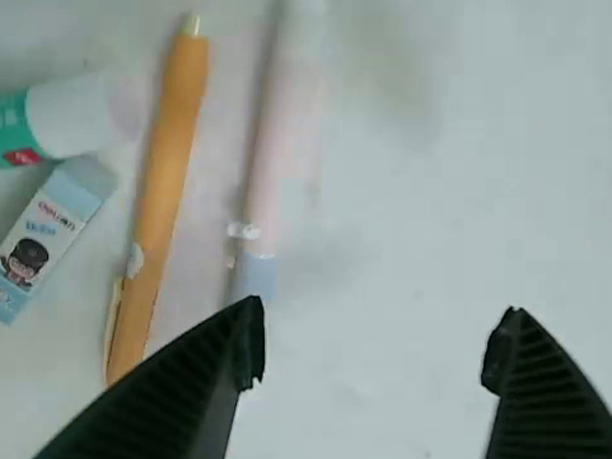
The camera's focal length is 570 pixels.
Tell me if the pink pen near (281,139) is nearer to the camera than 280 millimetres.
yes
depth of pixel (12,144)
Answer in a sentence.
The distance from the camera to pixel (12,144) is 147 millimetres.
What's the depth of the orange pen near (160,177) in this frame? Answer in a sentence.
The camera sees the orange pen near (160,177) at a depth of 162 millimetres.
